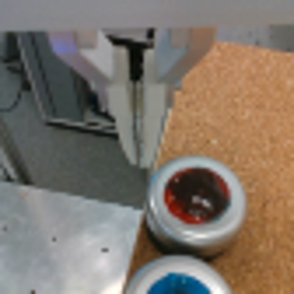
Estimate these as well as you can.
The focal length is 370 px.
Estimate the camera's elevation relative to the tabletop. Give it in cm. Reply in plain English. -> The camera is at 25.3 cm.
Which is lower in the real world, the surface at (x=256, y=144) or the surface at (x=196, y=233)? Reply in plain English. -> It's the surface at (x=256, y=144).
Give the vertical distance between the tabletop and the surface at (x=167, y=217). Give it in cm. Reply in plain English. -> Its height is 3.7 cm.
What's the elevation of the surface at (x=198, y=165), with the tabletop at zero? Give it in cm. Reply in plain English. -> Its height is 3.7 cm.
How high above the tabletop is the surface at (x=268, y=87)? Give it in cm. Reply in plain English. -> It's 0.0 cm up.
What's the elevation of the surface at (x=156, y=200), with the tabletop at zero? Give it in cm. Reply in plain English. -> It's 3.7 cm up.
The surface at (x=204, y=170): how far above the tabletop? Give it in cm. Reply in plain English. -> It's 4.1 cm up.
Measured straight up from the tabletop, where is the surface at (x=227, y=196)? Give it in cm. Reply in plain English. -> It's 4.1 cm up.
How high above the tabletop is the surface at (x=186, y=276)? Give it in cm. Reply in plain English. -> It's 4.1 cm up.
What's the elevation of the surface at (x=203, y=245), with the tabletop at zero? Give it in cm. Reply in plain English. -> Its height is 3.2 cm.
